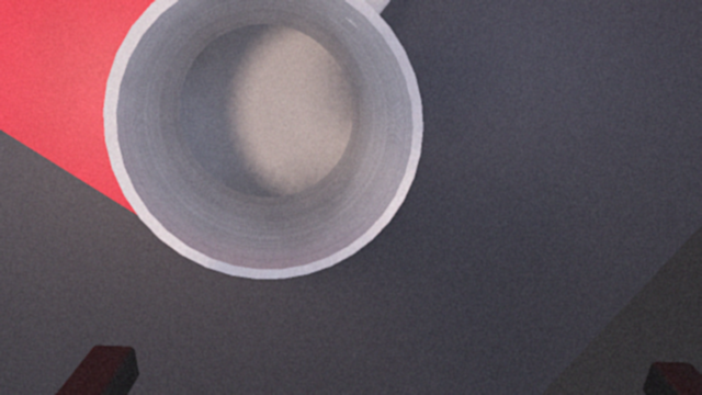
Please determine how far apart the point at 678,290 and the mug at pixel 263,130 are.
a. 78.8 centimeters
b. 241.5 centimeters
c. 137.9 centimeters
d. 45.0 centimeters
c
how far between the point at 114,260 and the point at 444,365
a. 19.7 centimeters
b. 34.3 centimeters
a
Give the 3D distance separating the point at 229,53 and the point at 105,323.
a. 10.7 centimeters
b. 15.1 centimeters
b
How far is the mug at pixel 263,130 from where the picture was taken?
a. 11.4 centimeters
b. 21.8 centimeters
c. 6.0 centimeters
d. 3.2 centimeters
b
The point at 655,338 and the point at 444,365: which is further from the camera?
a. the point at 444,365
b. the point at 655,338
b
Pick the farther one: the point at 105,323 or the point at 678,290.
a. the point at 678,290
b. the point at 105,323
a
